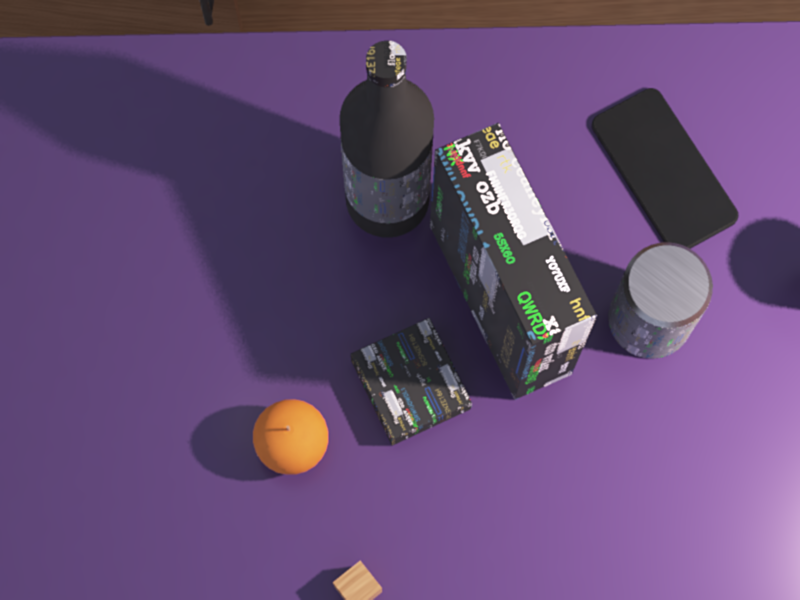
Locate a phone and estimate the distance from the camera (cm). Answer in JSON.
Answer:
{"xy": [664, 169], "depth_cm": 153.5}

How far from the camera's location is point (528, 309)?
1307 mm

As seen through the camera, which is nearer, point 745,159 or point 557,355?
point 557,355

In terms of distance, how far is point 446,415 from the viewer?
1455 millimetres

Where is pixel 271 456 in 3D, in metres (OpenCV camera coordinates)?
(-0.107, 0.131, 1.418)

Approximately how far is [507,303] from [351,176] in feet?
0.611

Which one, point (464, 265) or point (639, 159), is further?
point (639, 159)

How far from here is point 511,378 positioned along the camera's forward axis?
1.452m

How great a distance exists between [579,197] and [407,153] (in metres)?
0.250

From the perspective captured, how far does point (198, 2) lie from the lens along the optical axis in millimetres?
2212

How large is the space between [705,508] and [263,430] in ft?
1.262

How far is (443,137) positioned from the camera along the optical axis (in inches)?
61.08

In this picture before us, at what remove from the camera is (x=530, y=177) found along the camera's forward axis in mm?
1541

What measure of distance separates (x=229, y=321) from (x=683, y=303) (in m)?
0.399

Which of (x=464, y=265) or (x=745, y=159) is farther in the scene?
(x=745, y=159)

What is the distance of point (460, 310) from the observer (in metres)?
1.505

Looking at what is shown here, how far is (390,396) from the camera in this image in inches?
57.28

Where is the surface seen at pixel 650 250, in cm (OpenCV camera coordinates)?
(20.8, -4.1, 140.6)

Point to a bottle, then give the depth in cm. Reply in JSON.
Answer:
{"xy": [387, 146], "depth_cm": 133.1}
